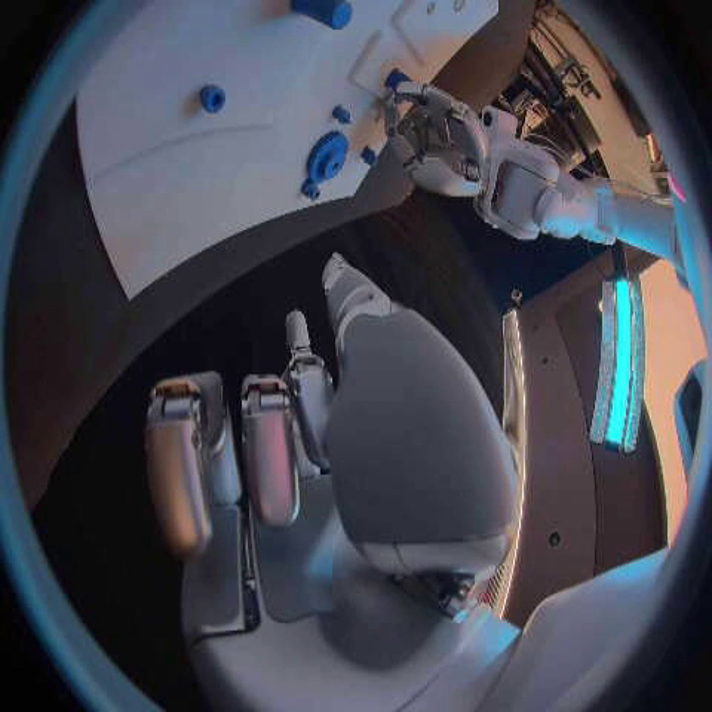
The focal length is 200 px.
Of the surface at <493, 287> and the surface at <263, 238>, which has the smaller depth? Use a full sentence.
=> Between the surface at <493, 287> and the surface at <263, 238>, the one closer to the camera is the surface at <263, 238>.
What's the distance to the surface at <441, 244> from the camera position? Round it. Tell me briefly.
=> The depth of the surface at <441, 244> is 164 cm.
Give the depth of the surface at <186, 281> relative to the camera. Round it. Use a full sentence.
=> The surface at <186, 281> has a depth from the camera of 19 cm.
what depth is the surface at <487, 238> at
Round it. Use a full sentence.
=> The surface at <487, 238> lies at roughly 186 cm from the camera.
How far off is the surface at <226, 258> from whoever took this picture? Round it. Use a full sentence.
=> The distance between the camera and the surface at <226, 258> comes out to 23 cm.
How distant is the surface at <364, 152> from the surface at <226, 258>? Round it. Use a full sentence.
=> Taking depth into account, the surface at <226, 258> and the surface at <364, 152> are 24 cm apart.
Can you tell how far the surface at <364, 152> is from the camera? Round it. Use a full sentence.
=> Seen from the camera, the surface at <364, 152> lies at a depth of 25 cm.
dist the surface at <487, 238> to the surface at <186, 281>? Round it. Use a full sentence.
=> The distance separating the surface at <487, 238> and the surface at <186, 281> is roughly 266 cm.
